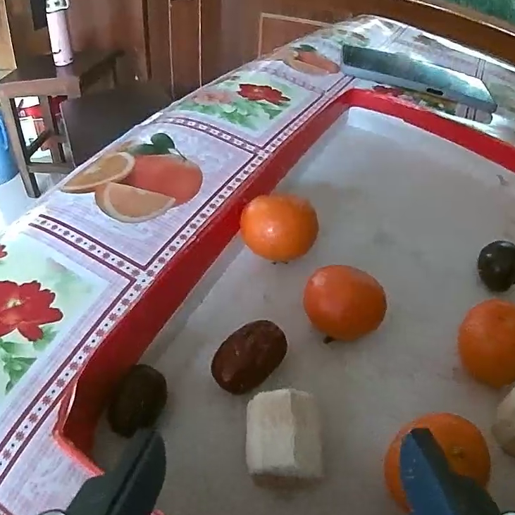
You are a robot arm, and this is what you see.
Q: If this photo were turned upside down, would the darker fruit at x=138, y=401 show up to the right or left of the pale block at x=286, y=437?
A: right
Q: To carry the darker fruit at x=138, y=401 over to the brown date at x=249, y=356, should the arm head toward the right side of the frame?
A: yes
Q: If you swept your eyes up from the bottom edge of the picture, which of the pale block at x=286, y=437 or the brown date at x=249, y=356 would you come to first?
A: the pale block
